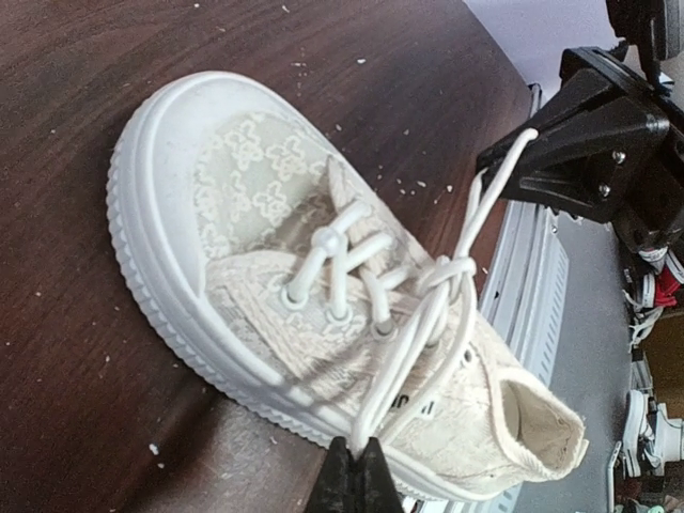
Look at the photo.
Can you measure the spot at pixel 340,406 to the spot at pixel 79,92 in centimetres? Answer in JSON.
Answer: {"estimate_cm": 17.3}
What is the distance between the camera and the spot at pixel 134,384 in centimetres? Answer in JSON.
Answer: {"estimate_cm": 11.4}
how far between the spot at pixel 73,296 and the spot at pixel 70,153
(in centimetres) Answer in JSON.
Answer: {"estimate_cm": 6.0}
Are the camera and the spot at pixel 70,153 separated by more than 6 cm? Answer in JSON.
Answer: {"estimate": true}
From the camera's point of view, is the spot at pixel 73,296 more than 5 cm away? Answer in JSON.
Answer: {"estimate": true}
